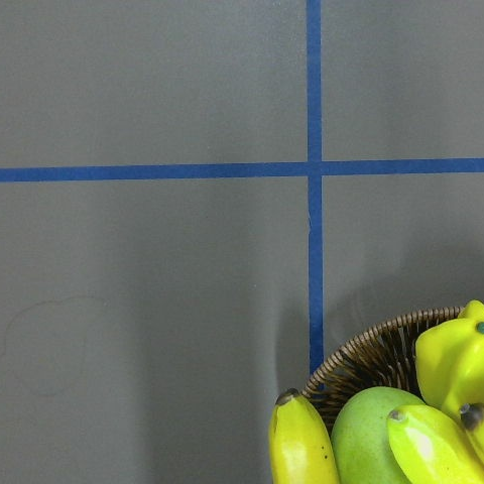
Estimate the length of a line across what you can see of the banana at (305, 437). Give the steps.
True span ≈ 3.3 cm
Endpoints: (269, 445), (327, 433)
Apparent span = √((327 − 269)² + (445 − 433)²) = 59 px
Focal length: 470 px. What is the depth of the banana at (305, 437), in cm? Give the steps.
Depth = focal length × true span / apparent span = 470 × 3.3 / 59 = 26.3 cm
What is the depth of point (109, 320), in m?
0.34
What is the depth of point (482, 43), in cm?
32.9
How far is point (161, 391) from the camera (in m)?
0.34
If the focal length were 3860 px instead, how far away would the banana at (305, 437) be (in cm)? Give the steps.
Depth = focal length × true span / apparent span = 3860 × 3.3 / 59 = 215.9 cm
